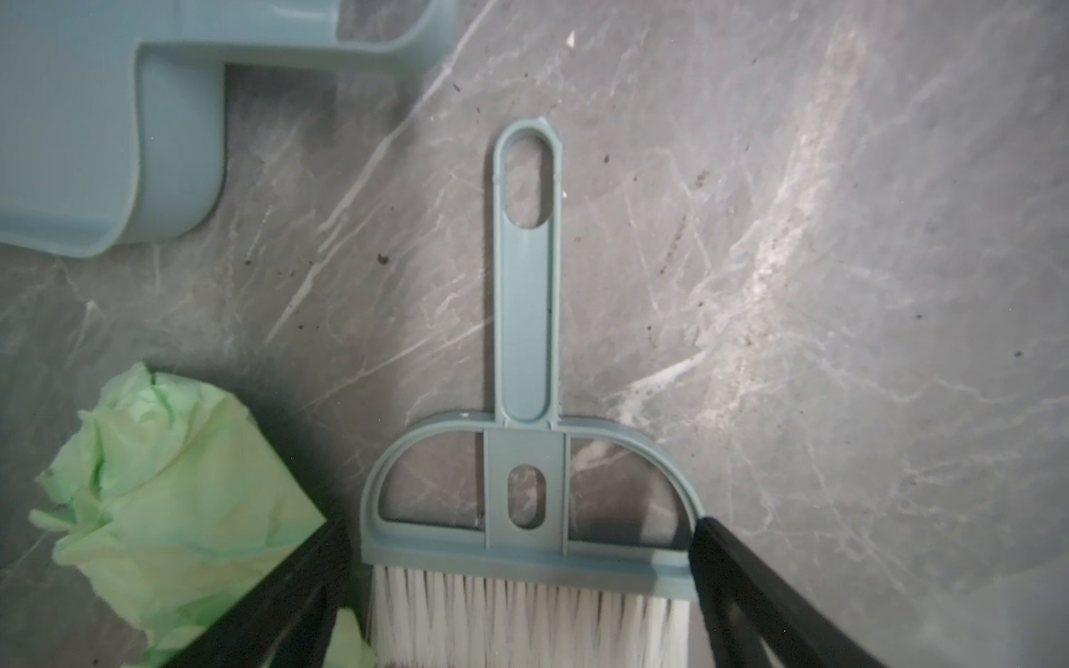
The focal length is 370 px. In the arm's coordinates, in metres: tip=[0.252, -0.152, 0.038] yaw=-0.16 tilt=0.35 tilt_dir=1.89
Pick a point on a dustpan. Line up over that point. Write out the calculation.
Dustpan: pixel (109, 68)
Going straight down, the gripper lands at: (531, 484)
Offset right in the picture: about -0.129 m
Offset up in the picture: about 0.121 m
Picture right, in the arm's axes = (cos(yaw), sin(yaw)) = (cos(-0.16), sin(-0.16)) = (0.987, -0.159)
Picture up, in the arm's axes = (-sin(yaw), cos(yaw)) = (0.159, 0.987)
Move = offset right * picture right + offset up * picture up = -0.129 * (0.987, -0.159) + 0.121 * (0.159, 0.987) = (-0.108, 0.140) m
Target = tip + move = (0.252, -0.152) + (-0.108, 0.140) = (0.144, -0.012) m
Distance to move = sqrt((-0.108)^2 + 0.140^2) = 0.177 m
Lined up to begin with (within 0.02 m)? 0.177 >= 0.02, so no
